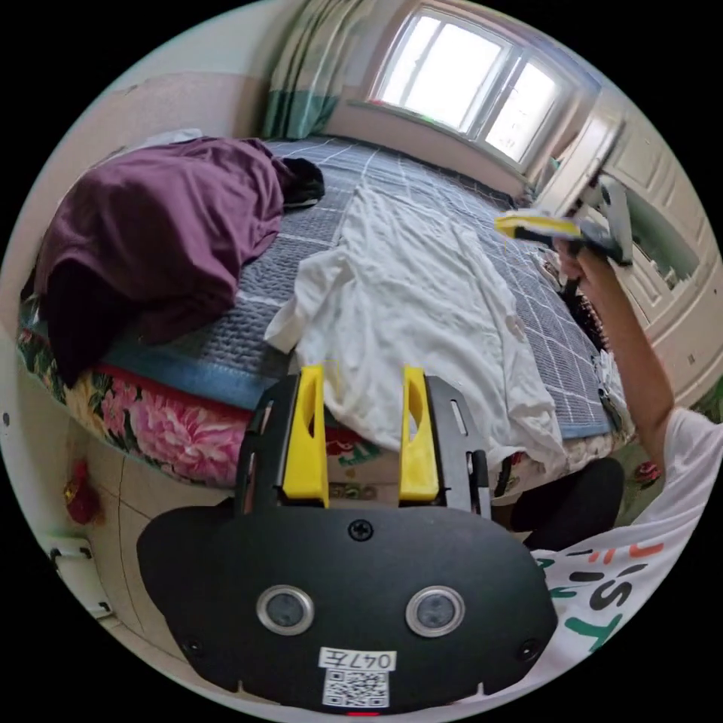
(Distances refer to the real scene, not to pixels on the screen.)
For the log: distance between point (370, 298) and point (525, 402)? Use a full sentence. The distance separating point (370, 298) and point (525, 402) is roughly 30.7cm.
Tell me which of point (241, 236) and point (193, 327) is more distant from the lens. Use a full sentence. Comparing point (241, 236) with point (193, 327), the object at greater depth is point (241, 236).
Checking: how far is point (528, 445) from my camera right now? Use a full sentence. Point (528, 445) appears at a camera distance of 27.6cm.
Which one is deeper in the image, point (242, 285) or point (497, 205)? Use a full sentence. Between point (497, 205) and point (242, 285), the one lying at greater depth is point (497, 205).
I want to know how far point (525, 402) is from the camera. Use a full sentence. The depth of point (525, 402) is 29.6cm.
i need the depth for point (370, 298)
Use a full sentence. The camera sees point (370, 298) at a depth of 29.7cm.
